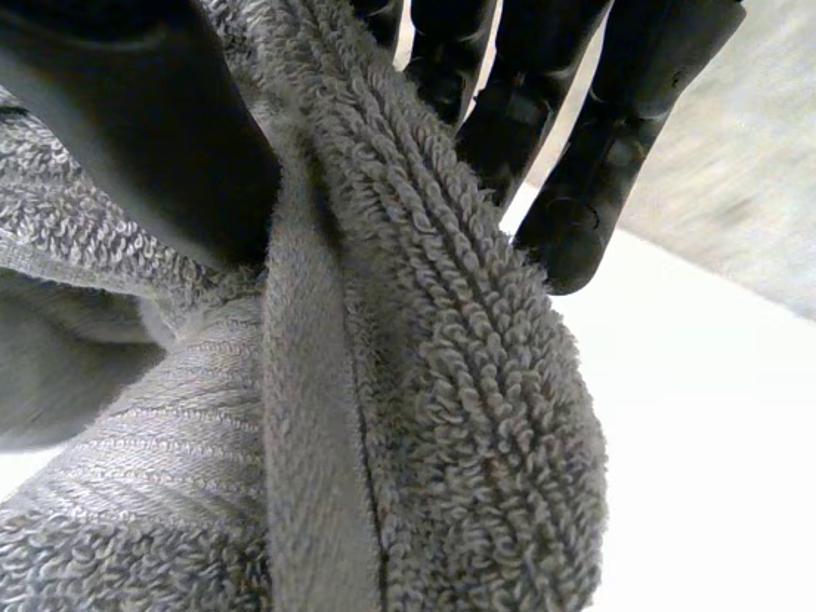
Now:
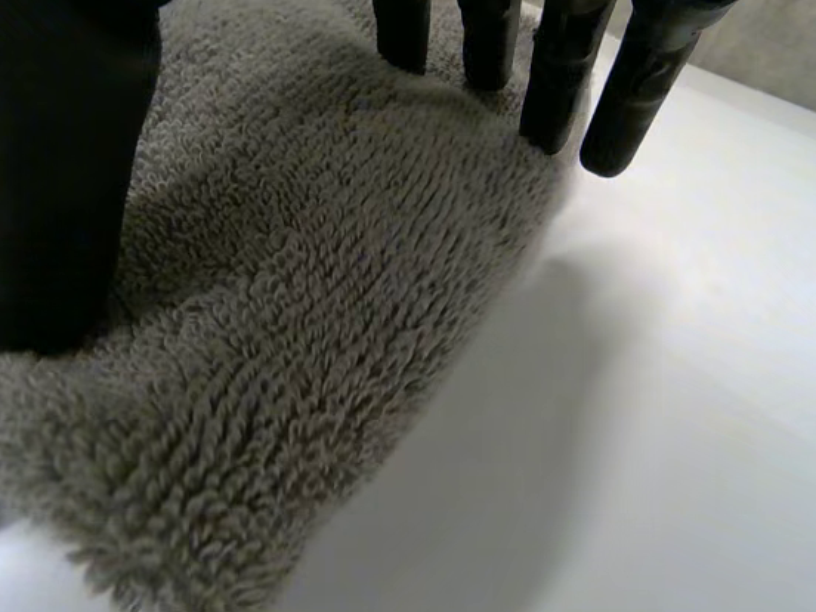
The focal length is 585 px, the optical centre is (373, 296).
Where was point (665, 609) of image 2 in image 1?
out of view
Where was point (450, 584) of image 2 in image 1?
out of view
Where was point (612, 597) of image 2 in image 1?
out of view
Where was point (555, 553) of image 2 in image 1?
out of view
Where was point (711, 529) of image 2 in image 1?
out of view
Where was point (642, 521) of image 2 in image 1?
out of view
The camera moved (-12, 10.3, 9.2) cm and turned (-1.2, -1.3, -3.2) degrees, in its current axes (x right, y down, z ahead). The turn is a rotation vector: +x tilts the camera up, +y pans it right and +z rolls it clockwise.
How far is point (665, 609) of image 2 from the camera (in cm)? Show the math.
Same point in image 1: out of view, so can't triangulate
Depth ~ 17.6 cm
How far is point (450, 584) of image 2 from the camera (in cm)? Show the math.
Same point in image 1: out of view, so can't triangulate
Depth ~ 17.1 cm
